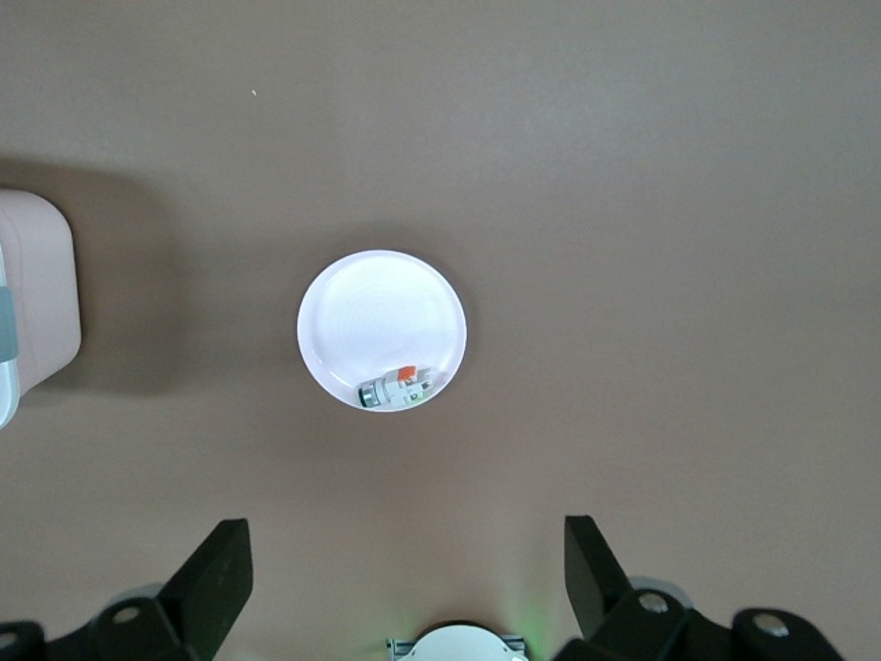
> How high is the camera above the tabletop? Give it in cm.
It's 57.3 centimeters up.
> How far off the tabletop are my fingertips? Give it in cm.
The tips are 43.3 centimeters up.
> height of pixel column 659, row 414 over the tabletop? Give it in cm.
It's 0.0 centimeters up.
